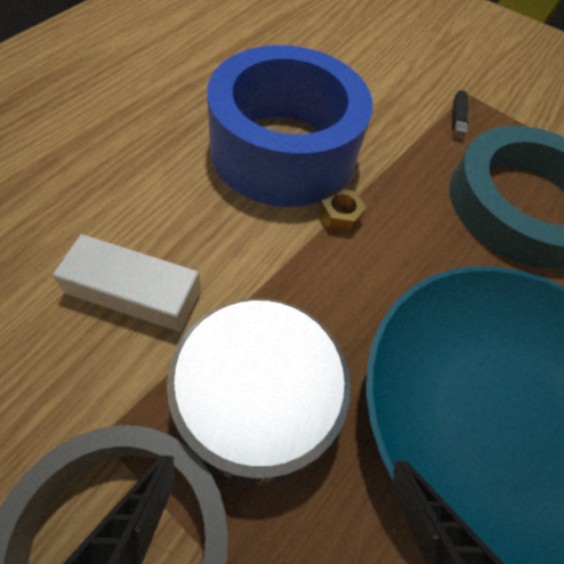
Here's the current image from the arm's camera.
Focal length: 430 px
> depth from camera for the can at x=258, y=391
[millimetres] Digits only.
194
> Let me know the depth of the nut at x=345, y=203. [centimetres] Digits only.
29.6
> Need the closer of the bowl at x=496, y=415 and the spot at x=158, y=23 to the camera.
bowl at x=496, y=415
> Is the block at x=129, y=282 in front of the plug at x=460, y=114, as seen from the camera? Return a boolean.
True
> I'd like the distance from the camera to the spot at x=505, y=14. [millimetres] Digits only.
458
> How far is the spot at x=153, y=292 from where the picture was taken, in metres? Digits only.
0.230
